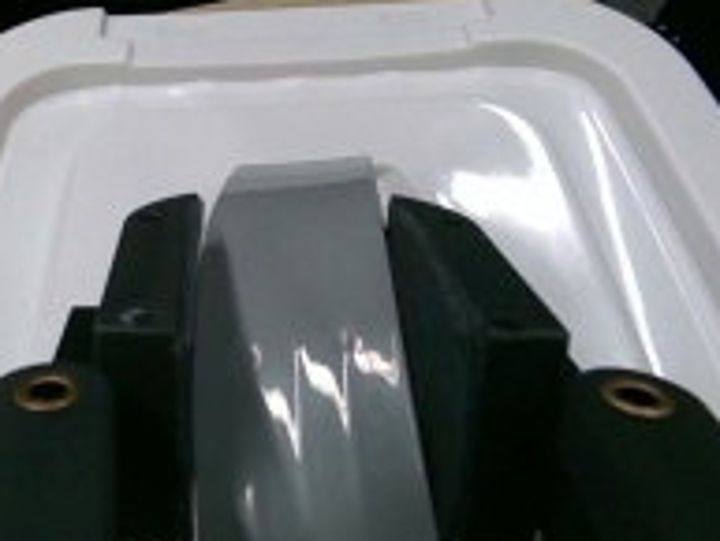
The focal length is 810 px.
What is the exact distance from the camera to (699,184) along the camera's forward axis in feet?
0.53

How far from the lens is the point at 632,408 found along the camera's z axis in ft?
0.23

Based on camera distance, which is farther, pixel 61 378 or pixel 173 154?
pixel 173 154

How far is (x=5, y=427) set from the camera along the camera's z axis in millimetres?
59

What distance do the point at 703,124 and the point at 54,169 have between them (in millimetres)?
132

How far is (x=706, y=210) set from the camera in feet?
0.50

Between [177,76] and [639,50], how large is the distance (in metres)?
0.10

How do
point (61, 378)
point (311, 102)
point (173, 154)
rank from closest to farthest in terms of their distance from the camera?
point (61, 378)
point (173, 154)
point (311, 102)

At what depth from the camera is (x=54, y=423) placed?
60mm

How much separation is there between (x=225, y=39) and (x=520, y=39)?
0.07m

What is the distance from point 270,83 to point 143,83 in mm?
28

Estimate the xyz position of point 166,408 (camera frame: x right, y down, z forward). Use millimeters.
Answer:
(-17, 12, 70)

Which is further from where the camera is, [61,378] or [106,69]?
[106,69]

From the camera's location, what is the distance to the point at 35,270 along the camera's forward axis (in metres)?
0.13

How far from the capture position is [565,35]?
194mm

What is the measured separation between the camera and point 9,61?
16.8 centimetres

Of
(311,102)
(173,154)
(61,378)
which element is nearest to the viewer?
(61,378)

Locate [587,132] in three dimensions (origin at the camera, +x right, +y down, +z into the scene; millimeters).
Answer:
(48, -30, 183)

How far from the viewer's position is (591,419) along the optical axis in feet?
0.23

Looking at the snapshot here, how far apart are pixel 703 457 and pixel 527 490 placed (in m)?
0.02

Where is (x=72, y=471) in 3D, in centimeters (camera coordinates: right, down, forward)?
(-2.0, 1.4, 5.6)

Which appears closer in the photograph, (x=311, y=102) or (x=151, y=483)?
(x=151, y=483)

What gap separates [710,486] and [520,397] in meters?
0.01
